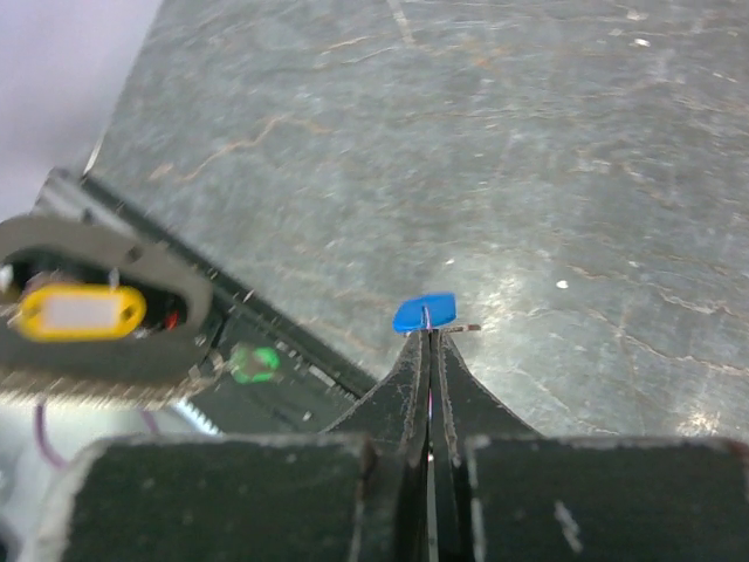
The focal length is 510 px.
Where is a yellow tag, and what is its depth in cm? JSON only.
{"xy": [68, 313], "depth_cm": 21.1}
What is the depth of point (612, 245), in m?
0.39
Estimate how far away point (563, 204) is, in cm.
40.7
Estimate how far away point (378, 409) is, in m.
0.09
